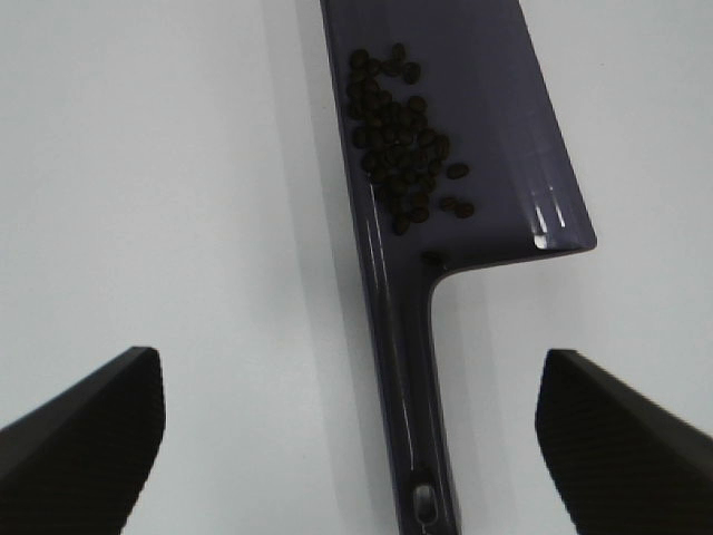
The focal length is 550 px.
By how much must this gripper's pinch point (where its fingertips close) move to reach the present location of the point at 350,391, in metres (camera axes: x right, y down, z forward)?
(-0.002, 0.046, 0.167)

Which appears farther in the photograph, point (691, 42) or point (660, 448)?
point (691, 42)

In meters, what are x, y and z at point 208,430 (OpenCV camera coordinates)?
(-0.076, 0.098, 0.290)

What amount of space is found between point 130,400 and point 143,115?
0.216 meters

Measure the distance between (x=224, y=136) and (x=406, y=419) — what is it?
16.9 centimetres

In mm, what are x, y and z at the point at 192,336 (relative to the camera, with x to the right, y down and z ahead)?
(-84, 48, 287)

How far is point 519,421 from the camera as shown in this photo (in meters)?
0.288

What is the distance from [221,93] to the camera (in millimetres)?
278

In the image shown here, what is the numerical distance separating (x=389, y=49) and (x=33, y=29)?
178mm

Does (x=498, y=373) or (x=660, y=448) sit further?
(x=498, y=373)

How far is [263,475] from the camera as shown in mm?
291

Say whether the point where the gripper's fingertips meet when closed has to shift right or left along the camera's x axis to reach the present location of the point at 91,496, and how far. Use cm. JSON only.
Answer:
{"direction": "left", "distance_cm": 4.0}

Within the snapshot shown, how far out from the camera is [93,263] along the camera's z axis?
0.936ft

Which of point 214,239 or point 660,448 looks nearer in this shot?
point 660,448

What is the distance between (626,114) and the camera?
277mm

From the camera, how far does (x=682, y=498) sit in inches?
2.79

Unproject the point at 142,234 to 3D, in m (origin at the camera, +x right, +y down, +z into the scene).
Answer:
(-0.109, -0.004, 0.284)

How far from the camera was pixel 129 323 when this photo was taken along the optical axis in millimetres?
287

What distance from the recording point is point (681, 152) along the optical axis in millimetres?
277

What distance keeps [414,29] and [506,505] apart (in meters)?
0.249

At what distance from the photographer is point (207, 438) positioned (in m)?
0.291

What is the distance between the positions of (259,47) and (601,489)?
0.812 ft

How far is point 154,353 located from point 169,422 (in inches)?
0.57

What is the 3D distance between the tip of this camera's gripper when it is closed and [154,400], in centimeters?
4.1

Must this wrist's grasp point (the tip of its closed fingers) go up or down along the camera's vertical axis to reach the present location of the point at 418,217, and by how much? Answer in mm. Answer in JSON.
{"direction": "up", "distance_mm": 44}
